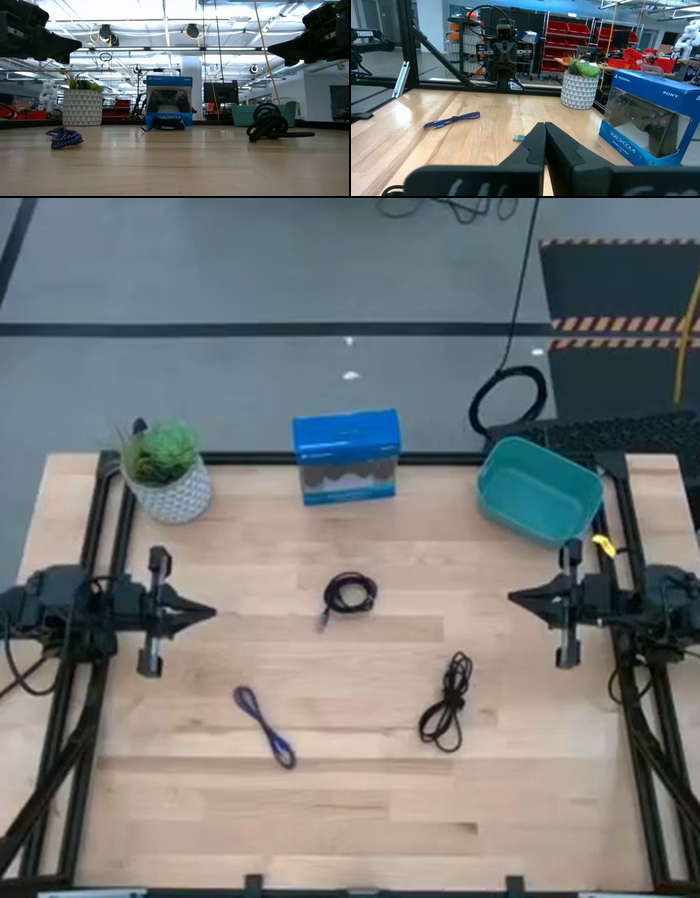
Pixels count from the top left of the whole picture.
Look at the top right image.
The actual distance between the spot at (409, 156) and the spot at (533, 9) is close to 432.4 cm.
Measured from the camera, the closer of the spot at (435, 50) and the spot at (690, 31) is the spot at (435, 50).
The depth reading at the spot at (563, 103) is 68.3 cm.
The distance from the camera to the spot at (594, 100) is 66.6 cm.
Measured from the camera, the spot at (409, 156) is 33.4 cm away.
